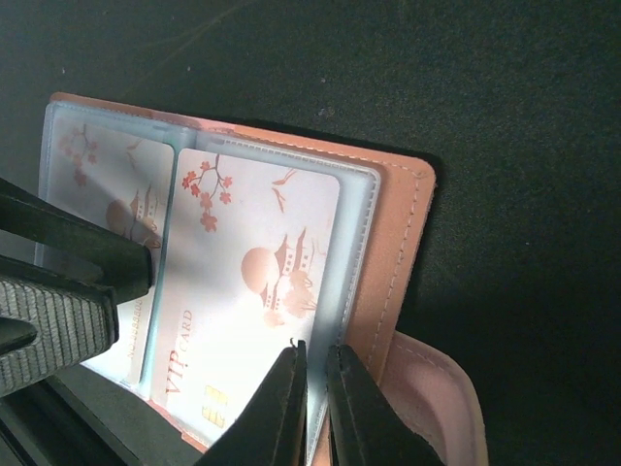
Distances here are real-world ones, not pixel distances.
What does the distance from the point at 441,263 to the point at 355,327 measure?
0.03 m

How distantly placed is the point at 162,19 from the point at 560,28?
0.12 metres

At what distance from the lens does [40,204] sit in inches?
4.55

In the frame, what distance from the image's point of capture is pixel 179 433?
136 millimetres

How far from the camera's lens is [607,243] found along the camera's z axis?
72 millimetres

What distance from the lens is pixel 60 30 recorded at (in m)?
0.16

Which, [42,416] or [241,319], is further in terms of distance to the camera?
[42,416]

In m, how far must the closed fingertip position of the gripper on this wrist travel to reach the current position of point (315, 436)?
0.02

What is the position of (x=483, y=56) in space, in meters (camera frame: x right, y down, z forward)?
(0.038, -0.038, 0.081)

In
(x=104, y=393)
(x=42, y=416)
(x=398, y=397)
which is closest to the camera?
(x=398, y=397)

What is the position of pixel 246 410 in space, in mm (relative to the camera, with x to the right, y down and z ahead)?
(-10, 29, 62)

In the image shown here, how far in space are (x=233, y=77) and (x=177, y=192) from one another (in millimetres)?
39

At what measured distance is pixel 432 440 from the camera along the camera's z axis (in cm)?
8.6

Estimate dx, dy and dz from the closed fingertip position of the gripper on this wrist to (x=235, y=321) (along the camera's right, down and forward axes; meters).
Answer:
(-0.023, -0.008, 0.012)

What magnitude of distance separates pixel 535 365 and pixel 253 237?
7.2cm

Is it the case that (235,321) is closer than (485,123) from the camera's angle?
No

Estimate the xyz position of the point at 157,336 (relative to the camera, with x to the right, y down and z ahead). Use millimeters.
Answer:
(-49, 33, 123)

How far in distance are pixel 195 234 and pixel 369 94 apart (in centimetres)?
6.2

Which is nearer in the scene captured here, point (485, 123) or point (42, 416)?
point (485, 123)

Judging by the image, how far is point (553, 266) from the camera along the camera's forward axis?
0.250 feet

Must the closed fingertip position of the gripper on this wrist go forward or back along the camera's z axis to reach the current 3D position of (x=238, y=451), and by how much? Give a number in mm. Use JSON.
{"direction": "back", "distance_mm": 44}

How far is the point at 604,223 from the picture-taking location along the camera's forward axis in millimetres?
72

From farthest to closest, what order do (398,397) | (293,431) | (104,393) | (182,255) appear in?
1. (104,393)
2. (182,255)
3. (398,397)
4. (293,431)

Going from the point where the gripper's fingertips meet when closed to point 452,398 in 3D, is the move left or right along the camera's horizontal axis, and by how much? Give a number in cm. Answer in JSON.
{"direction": "right", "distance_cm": 2.9}

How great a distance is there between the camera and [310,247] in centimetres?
9.6

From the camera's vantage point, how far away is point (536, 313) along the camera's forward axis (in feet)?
0.26
